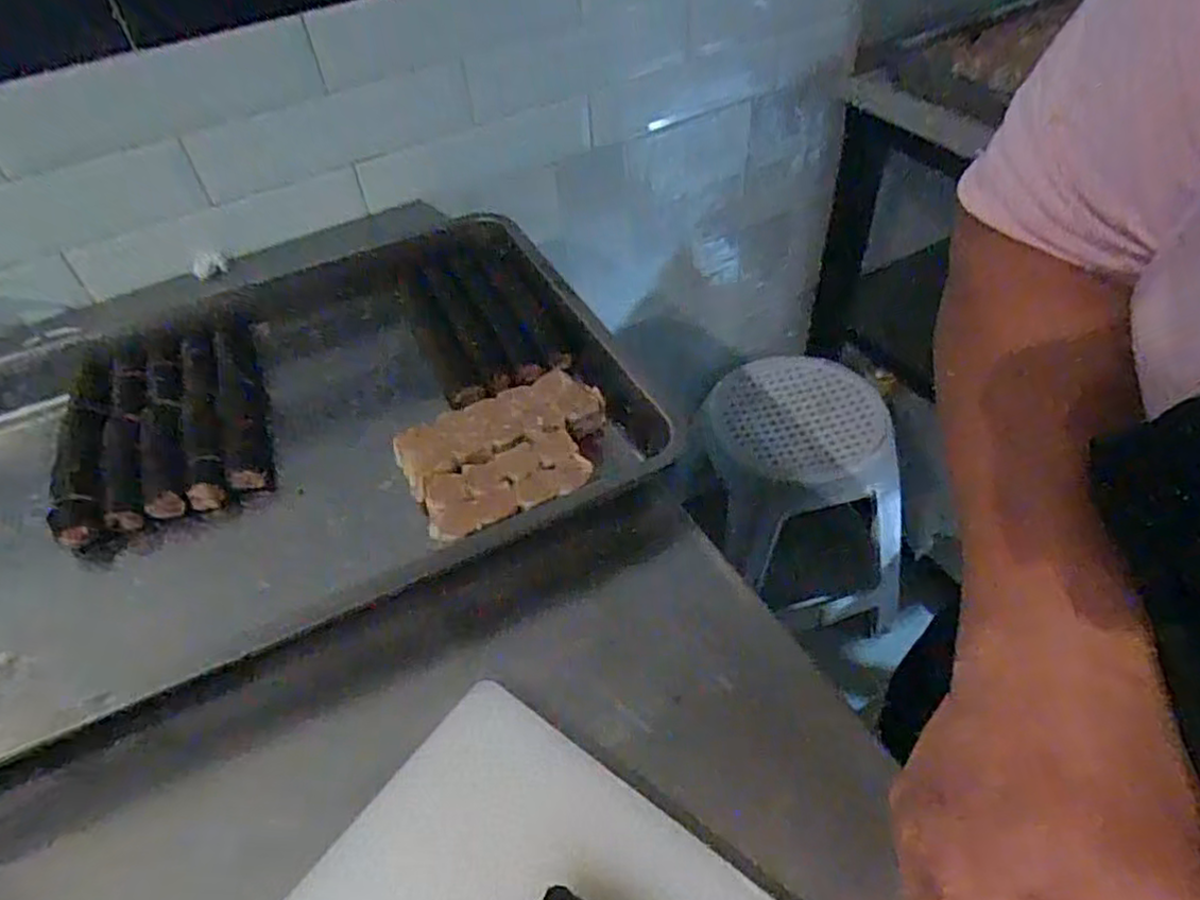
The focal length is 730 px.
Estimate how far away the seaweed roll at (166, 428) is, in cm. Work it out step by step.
Edges: (157, 337), (165, 521)
Actual size ~ 15.5 cm
Size in pixels = sqrt((165 - 157)**2 + (521 - 337)**2) = 184 px
Depth = focal length * actual size / size in pixels = 730 * 15.5 / 184 = 61.5 cm
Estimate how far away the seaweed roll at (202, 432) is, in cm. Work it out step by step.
Edges: (192, 331), (208, 513)
Actual size ~ 15.2 cm
Size in pixels = sqrt((208 - 192)**2 + (513 - 331)**2) = 183 px
Depth = focal length * actual size / size in pixels = 730 * 15.2 / 183 = 60.6 cm
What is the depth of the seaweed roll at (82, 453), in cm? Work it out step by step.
Edges: (86, 356), (78, 550)
Actual size ~ 15.7 cm
Size in pixels = sqrt((86 - 78)**2 + (550 - 356)**2) = 194 px
Depth = focal length * actual size / size in pixels = 730 * 15.7 / 194 = 59.1 cm
